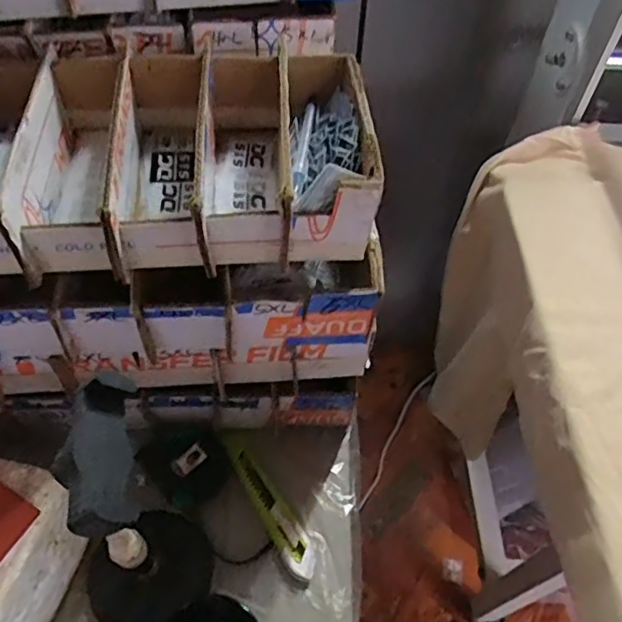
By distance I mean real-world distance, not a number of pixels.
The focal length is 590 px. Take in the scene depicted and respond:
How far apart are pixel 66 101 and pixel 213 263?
19.1 cm

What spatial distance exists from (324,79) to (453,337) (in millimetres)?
465

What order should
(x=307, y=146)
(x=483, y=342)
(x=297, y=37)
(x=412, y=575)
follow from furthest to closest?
(x=412, y=575), (x=483, y=342), (x=297, y=37), (x=307, y=146)

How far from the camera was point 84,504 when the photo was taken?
10.76 inches

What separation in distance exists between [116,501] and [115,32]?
0.383m

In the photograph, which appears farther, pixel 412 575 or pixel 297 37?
pixel 412 575

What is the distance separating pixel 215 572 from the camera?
0.534 metres

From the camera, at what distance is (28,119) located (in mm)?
406

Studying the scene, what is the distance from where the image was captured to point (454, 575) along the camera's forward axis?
1.292 metres

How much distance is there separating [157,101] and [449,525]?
118.6cm

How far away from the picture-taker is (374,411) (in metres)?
1.599

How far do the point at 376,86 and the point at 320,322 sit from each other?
76.1 cm

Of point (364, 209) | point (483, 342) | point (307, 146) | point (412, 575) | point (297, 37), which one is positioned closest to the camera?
point (364, 209)

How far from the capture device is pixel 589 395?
516 millimetres

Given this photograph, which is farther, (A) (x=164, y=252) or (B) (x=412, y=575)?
(B) (x=412, y=575)

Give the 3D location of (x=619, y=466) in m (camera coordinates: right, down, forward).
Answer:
(0.249, 0.125, 0.475)

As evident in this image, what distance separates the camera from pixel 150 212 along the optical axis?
1.484 ft

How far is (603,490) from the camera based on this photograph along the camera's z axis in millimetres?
462

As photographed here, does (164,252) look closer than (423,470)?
Yes

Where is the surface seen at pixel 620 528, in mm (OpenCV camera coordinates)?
(234, 164, 444)

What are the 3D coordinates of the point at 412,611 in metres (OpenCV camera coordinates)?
(0.218, 0.643, 1.258)

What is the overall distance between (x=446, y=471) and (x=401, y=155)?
74.2cm

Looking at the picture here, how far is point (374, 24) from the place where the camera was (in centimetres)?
99.3
